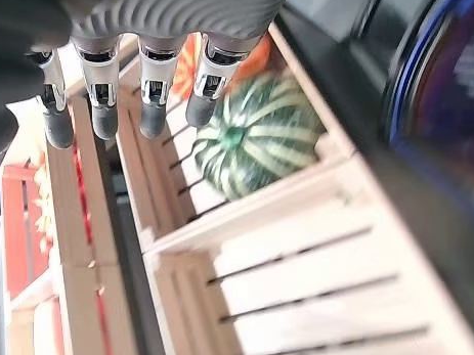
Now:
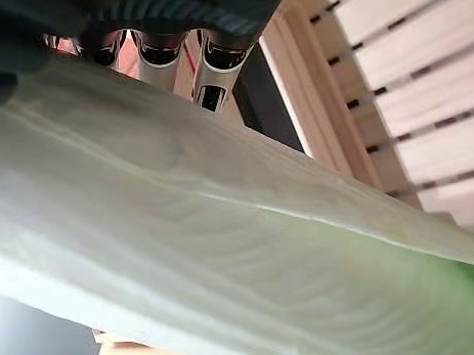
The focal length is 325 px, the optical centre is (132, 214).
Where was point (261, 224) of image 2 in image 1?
out of view
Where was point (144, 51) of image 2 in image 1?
on the gripper
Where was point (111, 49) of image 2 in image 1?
on the gripper
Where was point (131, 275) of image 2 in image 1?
out of view
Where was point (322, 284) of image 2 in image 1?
out of view
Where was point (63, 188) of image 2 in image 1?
out of view
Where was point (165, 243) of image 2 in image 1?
out of view
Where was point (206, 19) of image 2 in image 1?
on the gripper
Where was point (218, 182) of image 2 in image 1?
out of view
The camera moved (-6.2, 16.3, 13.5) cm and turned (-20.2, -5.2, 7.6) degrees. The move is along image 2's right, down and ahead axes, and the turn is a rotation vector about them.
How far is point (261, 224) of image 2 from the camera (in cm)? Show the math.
In image 1: out of view, so can't triangulate
Depth by eye ≈ 9.7 cm
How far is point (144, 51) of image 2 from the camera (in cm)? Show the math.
In image 1: it moves with the camera, so can't triangulate
Depth by eye ≈ 12.0 cm
